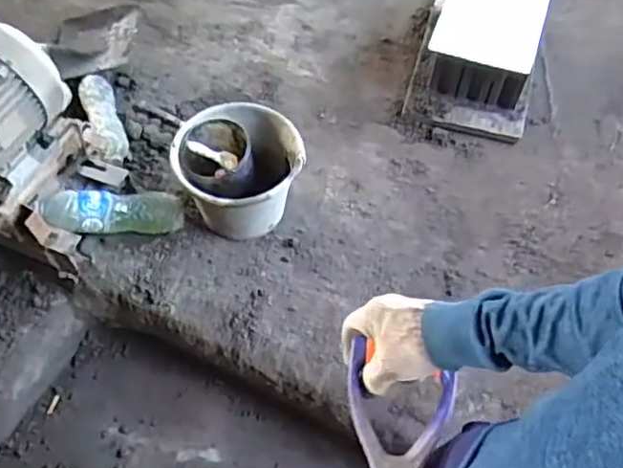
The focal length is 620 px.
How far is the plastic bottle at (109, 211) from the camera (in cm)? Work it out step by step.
Opposite edges: (35, 209), (184, 215)
Real span ≈ 31.4 cm
Span in the image = sqrt((184 - 35)^2 + (215 - 209)^2) = 149 px
Depth = focal length * real span / span in the image = 620 * 31.4 / 149 = 130.7 cm
